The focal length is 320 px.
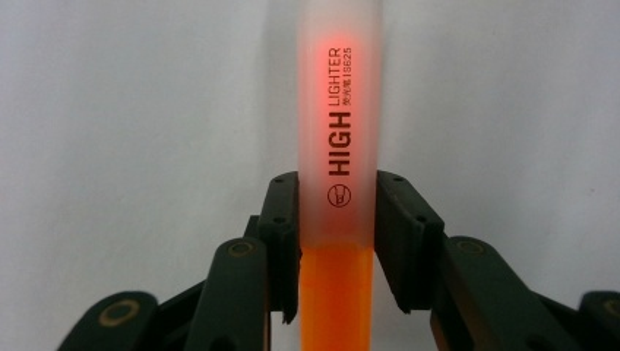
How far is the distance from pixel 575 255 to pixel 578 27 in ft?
0.28

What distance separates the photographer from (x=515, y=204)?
11.9 centimetres

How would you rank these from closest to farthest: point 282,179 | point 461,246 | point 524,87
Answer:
point 461,246 < point 282,179 < point 524,87

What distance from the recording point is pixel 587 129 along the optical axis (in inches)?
4.59

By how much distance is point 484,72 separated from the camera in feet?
0.38

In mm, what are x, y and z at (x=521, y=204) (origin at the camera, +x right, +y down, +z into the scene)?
(81, 11, 119)

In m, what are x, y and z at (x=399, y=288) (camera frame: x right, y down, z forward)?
(0.022, 0.027, 0.074)

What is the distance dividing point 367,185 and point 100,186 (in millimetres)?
105

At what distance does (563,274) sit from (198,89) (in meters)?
0.16

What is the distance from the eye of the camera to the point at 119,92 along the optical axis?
0.12 metres

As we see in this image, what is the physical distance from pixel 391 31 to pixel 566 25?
0.06 meters

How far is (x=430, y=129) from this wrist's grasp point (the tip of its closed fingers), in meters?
0.04

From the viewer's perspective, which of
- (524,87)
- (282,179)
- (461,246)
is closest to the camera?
(461,246)

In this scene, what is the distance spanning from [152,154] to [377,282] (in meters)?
0.10

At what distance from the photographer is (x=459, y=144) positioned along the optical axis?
118 millimetres

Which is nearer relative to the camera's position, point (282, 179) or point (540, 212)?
point (282, 179)

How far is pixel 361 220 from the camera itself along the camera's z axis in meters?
0.08

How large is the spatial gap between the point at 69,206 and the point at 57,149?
0.074ft

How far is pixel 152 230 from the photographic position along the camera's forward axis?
0.12 metres

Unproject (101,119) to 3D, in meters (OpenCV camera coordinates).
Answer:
(-0.079, -0.021, 0.121)

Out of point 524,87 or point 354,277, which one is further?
point 524,87

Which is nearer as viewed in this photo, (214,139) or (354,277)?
(354,277)

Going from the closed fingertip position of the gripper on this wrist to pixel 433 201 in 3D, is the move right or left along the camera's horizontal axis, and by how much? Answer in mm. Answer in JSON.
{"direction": "right", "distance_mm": 37}

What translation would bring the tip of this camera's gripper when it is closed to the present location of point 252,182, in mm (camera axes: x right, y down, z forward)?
(-32, -4, 9)

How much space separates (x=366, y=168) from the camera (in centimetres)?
8.0

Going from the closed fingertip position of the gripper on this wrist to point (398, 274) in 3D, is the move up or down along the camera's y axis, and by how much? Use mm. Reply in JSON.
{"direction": "down", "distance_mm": 17}

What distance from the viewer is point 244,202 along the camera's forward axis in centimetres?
12.2
